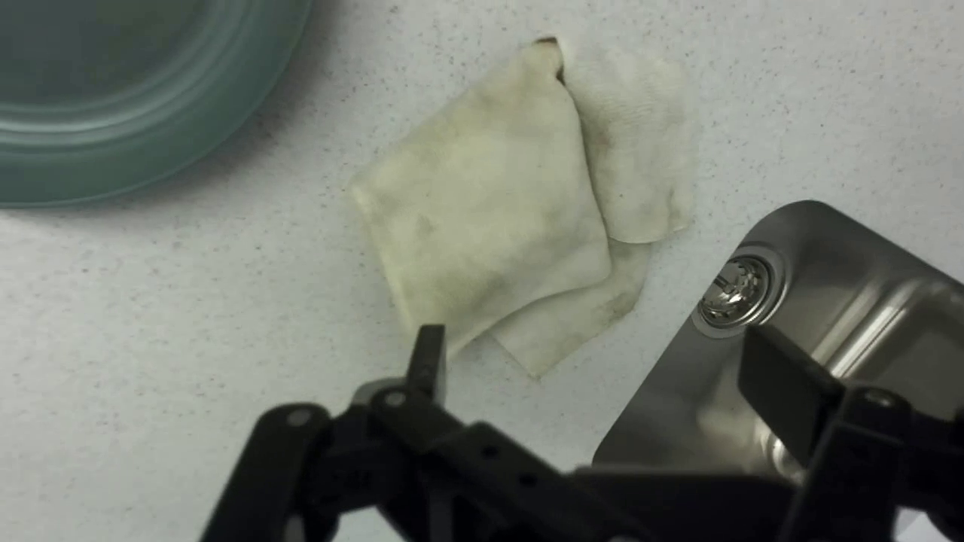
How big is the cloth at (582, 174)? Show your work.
True size ≈ 18.2 cm
Opposite edges: (398, 313), (684, 98)
Size in the image = sqrt((684 - 398)^2 + (313 - 98)^2) = 358 px
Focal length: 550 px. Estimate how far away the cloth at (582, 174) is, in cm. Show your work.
Depth = focal length * true size / size in the image = 550 * 18.2 / 358 = 28.0 cm
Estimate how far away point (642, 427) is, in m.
0.424
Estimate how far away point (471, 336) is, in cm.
30.6
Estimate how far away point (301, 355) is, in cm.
32.7
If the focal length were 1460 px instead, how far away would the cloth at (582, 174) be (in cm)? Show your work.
Depth = focal length * true size / size in the image = 1460 * 18.2 / 358 = 74.2 cm
